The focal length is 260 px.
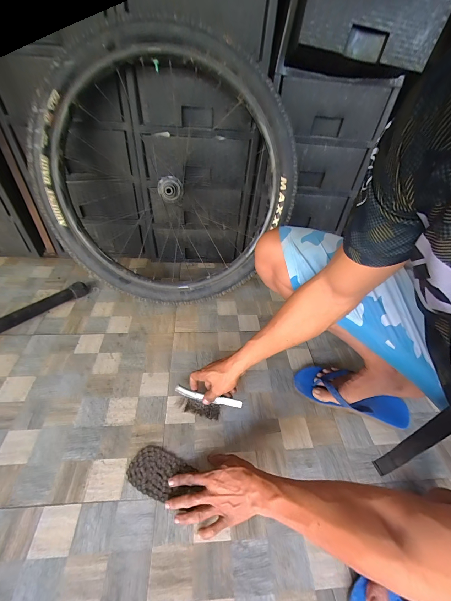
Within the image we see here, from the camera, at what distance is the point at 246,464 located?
0.46 metres

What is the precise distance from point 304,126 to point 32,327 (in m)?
0.99

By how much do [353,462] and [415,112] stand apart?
617 millimetres

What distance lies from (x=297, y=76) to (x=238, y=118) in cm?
19.4

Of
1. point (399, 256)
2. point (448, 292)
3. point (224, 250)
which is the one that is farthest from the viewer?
point (224, 250)

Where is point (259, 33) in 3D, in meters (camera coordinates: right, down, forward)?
(0.091, -0.711, 0.679)

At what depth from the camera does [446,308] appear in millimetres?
224

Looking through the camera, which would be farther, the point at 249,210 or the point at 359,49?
the point at 249,210

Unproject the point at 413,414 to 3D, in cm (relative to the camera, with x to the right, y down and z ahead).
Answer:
(46.8, 28.3, 63.6)

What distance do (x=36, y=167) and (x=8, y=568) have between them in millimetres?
796

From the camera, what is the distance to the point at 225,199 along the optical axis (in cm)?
85.8

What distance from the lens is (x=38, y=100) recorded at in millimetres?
568

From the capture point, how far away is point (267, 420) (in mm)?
597

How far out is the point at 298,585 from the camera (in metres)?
0.41

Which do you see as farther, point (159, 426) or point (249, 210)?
point (249, 210)

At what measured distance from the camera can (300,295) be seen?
44.3 cm

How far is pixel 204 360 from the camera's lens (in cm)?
71.1

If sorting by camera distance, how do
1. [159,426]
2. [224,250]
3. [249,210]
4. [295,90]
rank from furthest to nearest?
[224,250] → [249,210] → [295,90] → [159,426]

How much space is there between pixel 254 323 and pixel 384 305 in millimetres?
426

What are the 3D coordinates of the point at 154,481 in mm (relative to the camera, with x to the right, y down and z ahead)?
(-138, 353, 497)

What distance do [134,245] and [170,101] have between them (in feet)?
1.53

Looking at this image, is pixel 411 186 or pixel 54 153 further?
pixel 54 153

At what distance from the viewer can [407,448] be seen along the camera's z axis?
397mm
